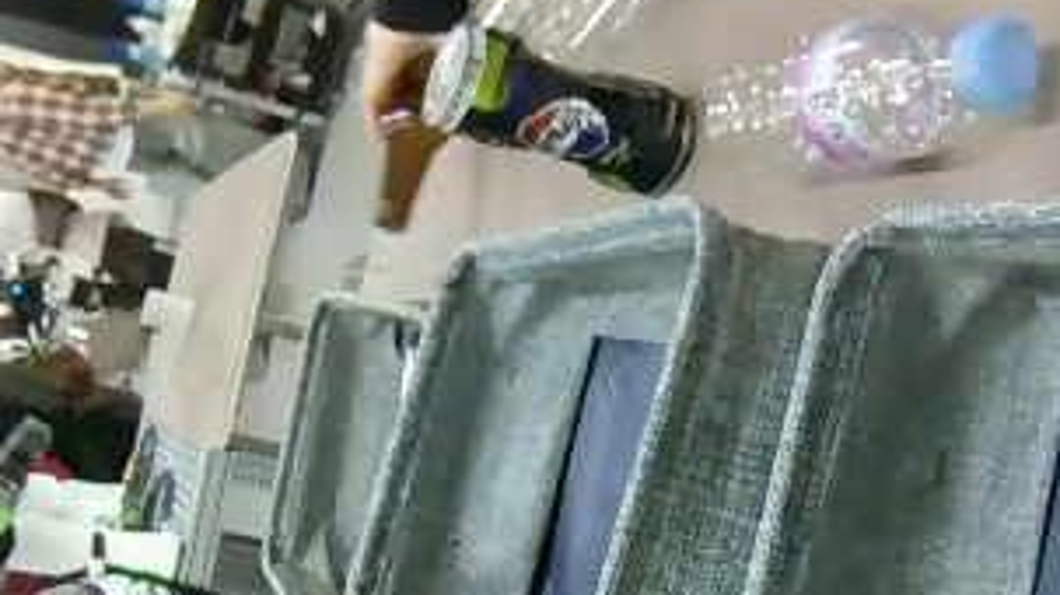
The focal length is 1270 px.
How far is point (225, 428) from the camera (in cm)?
231.5
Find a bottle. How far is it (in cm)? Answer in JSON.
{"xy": [876, 96], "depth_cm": 43.8}
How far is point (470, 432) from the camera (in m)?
0.699
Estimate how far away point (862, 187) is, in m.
0.508
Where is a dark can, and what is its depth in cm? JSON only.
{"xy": [498, 96], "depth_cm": 61.5}
